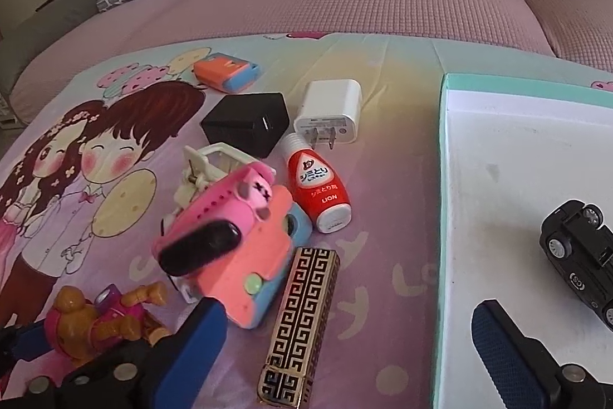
Operator: What distance separates the red bottle at [317, 188] from the white charger at [329, 113] in mm? Leave out the unit.
Robot: 60
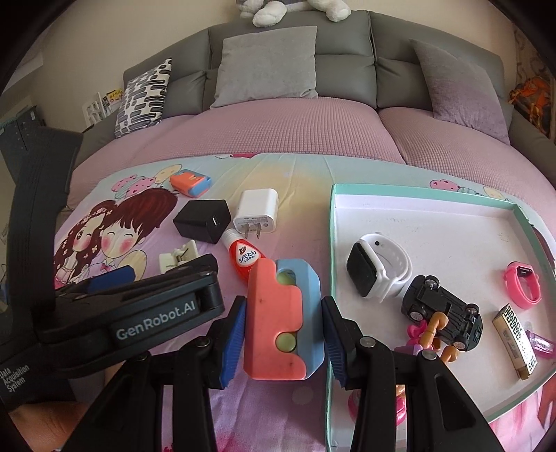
Operator: What distance separates the red bottle at [244, 253] from the white charger at [257, 208] in mm? Leave out the unit.
Robot: 53
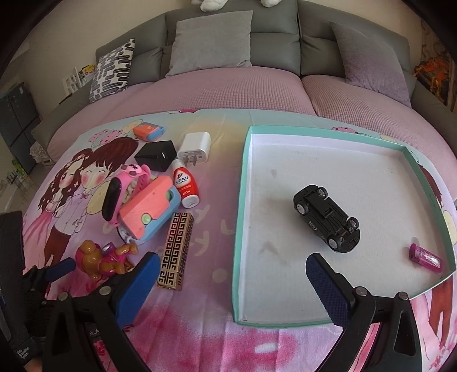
Operator: What distance separates the black toy car at [332, 225] from the shallow teal-rimmed white box at [259, 129] in mm? Leave out the unit.
Robot: 160
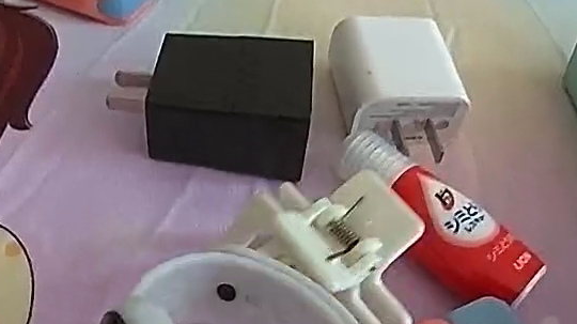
Operator: What distance separates the red bottle at [467, 247] from the white charger at [395, 78] in mm? Leave out the unit.
Robot: 65
